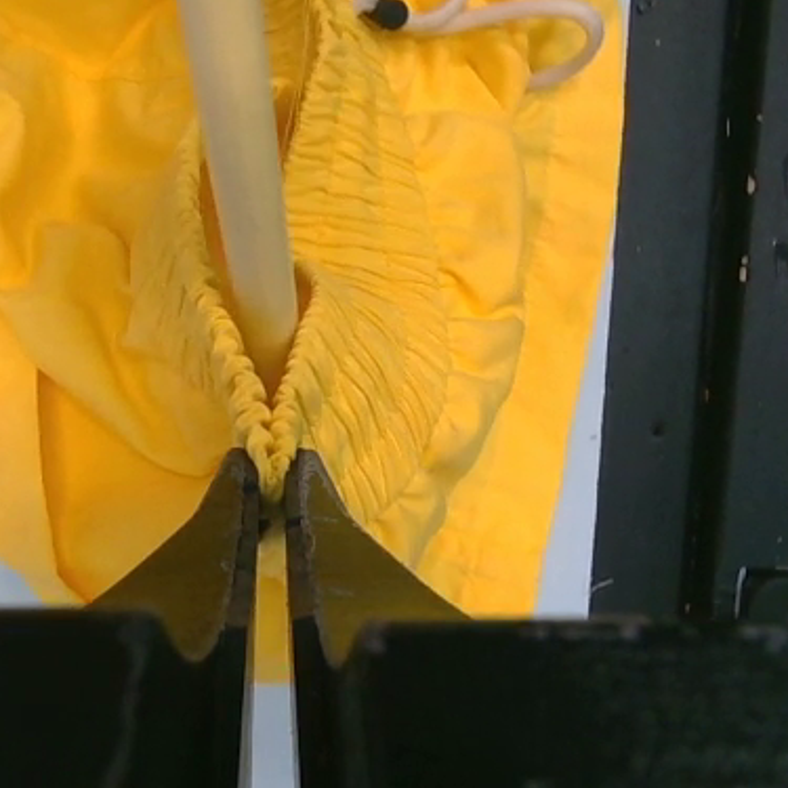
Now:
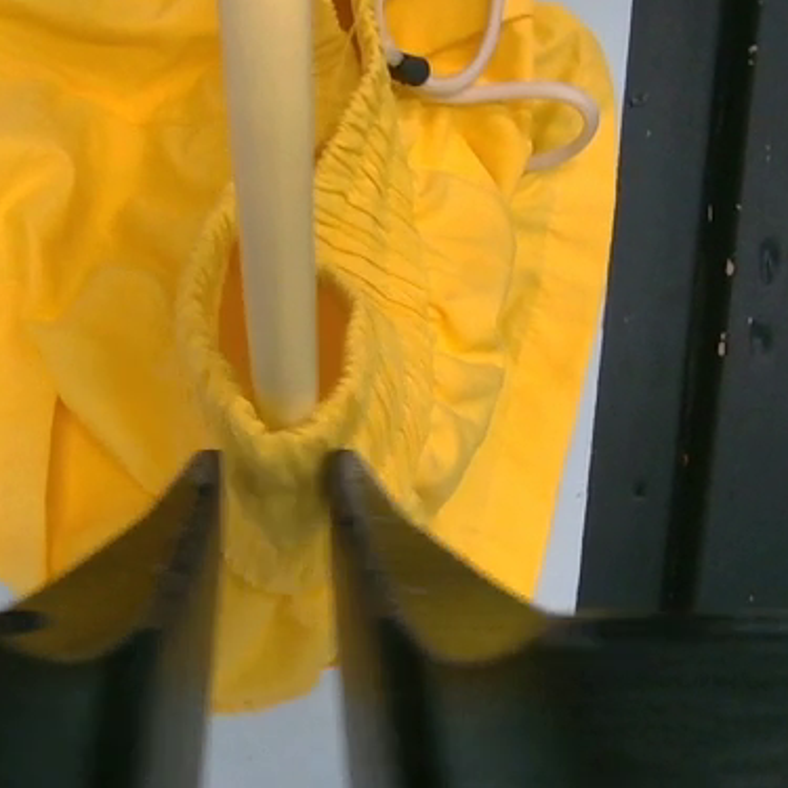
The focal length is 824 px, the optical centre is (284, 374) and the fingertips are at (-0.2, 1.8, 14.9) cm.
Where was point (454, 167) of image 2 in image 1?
[458, 102]
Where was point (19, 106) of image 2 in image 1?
out of view
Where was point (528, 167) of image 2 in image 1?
[528, 87]
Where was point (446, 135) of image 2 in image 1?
[447, 65]
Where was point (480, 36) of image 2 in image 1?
out of view
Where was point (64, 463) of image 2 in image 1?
[56, 435]
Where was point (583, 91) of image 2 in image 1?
[584, 0]
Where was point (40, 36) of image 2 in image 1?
out of view
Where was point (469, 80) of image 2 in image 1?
[456, 9]
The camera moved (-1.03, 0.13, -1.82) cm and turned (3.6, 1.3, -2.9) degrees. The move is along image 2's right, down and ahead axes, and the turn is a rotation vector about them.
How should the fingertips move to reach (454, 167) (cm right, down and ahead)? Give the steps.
Match in image 1: (458, 102)
Lens distortion: small
Corrected for the turn = (458, 102) rotated by (-3.6, -1.3, 2.9) degrees = (448, 168)
Parallax in x = 448 - 454 = -6 px, too small to triangulate
Depth ≈ 27.4 cm
Right of the camera = (x - centre x) * depth / focal length = (454 - 284) * 27.4 / 824 = 5.7 cm
Down from the camera = (y - centre y) * depth / focal length = (167 - 374) * 27.4 / 824 = -6.9 cm
From the fingertips = (right, down, depth) - fingertips = (5.7, -6.9, 27.4) - (-0.2, 1.8, 14.9) = (5.9, -8.7, 12.5) cm
Would the fingertips close on that exact spot? no
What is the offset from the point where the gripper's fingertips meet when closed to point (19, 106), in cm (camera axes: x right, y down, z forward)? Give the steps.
Match in image 1: out of view, so can't triangulate
Depth ≈ 25.7 cm
Right of the camera = (x - centre x) * depth / focal length = (19 - 284) * 25.7 / 824 = -8.3 cm
Down from the camera = (y - centre y) * depth / focal length = (106 - 374) * 25.7 / 824 = -8.4 cm
From the fingertips = (right, down, depth) - fingertips = (-8.3, -8.4, 25.7) - (-0.2, 1.8, 14.9) = (-8.1, -10.2, 10.8) cm
Would the fingertips close on that exact spot? no
